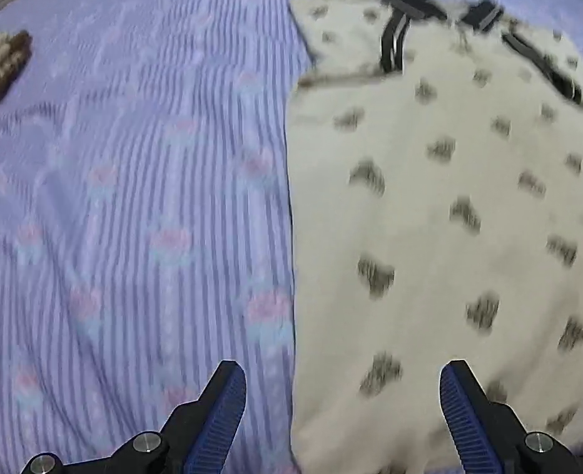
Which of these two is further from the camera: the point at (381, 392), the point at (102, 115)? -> The point at (102, 115)
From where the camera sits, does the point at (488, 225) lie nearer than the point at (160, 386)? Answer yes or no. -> No
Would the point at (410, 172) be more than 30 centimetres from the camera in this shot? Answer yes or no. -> No
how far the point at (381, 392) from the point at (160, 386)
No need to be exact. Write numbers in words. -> Eleven centimetres
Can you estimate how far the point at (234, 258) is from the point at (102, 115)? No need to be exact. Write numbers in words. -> Seventeen centimetres
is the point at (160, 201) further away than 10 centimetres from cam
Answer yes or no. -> Yes
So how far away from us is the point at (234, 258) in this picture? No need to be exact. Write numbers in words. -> Twenty-one centimetres
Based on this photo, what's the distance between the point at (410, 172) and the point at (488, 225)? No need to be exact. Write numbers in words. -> Six centimetres
